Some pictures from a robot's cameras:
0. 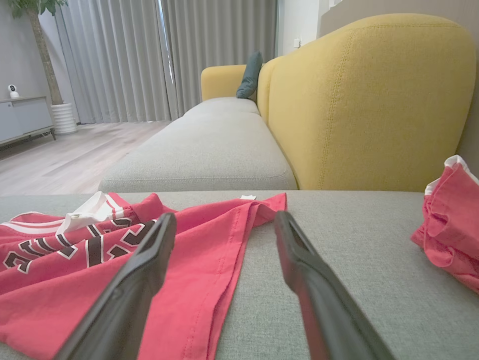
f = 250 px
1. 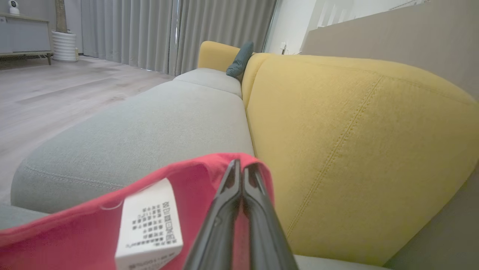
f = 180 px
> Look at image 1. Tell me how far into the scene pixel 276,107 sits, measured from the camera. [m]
0.60m
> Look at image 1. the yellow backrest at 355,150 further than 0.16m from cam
yes
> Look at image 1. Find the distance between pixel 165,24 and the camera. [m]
2.95m
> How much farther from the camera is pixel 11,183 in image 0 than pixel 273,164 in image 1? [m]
1.03m
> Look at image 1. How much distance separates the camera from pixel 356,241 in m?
0.37m
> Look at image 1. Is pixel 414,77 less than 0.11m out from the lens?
no
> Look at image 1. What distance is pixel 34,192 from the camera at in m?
0.35m
